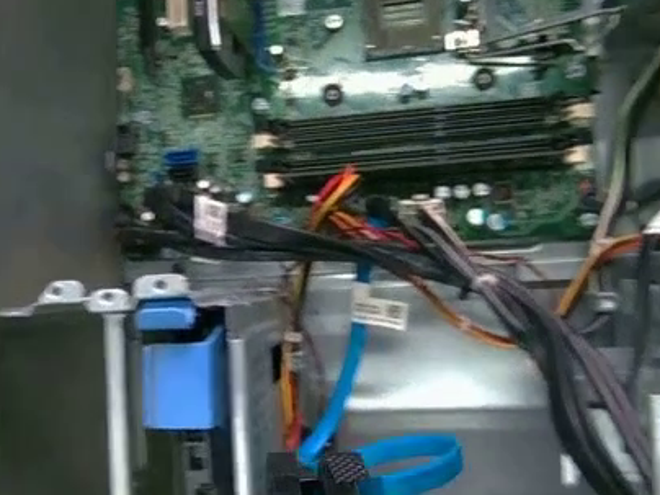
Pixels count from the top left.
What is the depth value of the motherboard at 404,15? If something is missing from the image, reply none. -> 0.333 metres
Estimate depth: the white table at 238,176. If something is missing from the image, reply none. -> none
